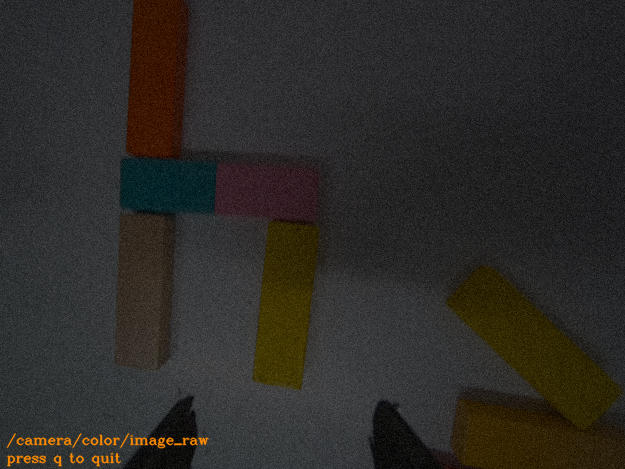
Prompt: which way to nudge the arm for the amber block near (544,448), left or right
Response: I'd say right.

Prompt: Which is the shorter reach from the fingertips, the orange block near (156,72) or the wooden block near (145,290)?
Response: The wooden block, it's closer.

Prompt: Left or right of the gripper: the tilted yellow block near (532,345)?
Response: Right!

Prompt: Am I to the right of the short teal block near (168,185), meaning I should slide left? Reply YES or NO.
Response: YES

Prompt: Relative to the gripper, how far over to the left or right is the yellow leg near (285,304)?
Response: 0.2 inches right.

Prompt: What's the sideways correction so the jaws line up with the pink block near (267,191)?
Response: 0.2 inches left to line up with the pink block near (267,191).

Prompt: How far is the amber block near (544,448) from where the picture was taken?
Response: 6.5 inches or so.

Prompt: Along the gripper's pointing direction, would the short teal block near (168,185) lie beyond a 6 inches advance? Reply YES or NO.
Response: NO

